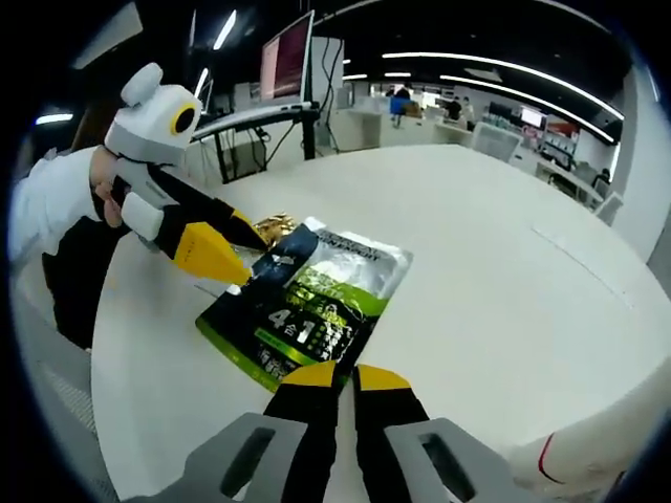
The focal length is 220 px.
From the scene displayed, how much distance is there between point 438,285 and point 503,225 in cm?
18.3

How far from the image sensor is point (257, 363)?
0.120 meters

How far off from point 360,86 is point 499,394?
17.907 ft

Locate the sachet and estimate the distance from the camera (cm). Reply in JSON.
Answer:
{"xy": [315, 304], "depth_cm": 15.6}

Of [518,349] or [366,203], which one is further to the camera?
[366,203]

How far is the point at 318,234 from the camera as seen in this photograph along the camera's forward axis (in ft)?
0.739

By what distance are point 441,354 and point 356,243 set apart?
130mm

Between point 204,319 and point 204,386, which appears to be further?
point 204,319

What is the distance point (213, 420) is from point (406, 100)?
3.067 meters

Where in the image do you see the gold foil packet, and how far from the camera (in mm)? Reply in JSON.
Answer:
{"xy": [275, 226], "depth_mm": 237}

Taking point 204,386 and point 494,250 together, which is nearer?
point 204,386

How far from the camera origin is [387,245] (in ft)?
0.698

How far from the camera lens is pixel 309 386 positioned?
0.079 m

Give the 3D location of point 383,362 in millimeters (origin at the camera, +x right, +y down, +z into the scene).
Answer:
(21, 61, 124)

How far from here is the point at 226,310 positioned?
0.149 metres

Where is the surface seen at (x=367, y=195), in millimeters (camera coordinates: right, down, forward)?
(26, -94, 305)

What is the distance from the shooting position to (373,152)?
520 millimetres

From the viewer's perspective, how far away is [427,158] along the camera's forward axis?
50.5cm

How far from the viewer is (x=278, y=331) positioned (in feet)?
0.454
